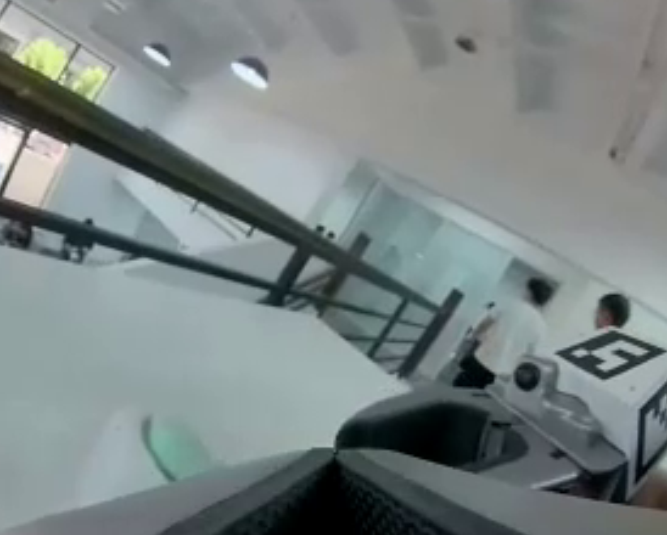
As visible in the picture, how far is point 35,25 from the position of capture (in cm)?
424.2

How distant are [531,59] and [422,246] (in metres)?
3.422

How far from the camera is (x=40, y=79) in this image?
46.8cm

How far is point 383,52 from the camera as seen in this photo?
4.956 metres

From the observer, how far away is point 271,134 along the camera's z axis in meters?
5.806

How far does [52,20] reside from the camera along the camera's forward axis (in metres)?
4.410

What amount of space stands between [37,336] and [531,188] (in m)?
4.516

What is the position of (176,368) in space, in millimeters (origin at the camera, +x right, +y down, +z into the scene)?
(-230, 149, 506)

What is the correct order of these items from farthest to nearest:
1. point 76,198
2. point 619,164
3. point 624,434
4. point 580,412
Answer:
point 76,198 > point 619,164 > point 580,412 > point 624,434

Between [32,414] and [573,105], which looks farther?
[573,105]

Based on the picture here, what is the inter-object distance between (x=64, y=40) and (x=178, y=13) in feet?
6.578

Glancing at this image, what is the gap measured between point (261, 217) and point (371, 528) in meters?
1.004

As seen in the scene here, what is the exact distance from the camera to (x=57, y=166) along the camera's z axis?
231.28 inches

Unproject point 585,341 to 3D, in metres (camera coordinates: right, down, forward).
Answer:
(0.171, 0.050, 0.221)

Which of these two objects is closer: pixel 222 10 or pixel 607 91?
pixel 607 91

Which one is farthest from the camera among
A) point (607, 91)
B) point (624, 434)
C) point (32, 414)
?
point (607, 91)

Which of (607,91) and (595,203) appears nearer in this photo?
(607,91)

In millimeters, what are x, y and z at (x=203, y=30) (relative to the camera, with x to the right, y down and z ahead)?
(-2351, -4337, 5831)

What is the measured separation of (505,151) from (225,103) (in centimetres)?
499.7

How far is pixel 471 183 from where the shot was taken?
4.232m

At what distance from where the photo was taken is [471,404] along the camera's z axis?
0.713 ft

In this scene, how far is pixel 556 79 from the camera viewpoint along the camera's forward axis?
10.935 ft

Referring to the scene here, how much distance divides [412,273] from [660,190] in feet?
12.331
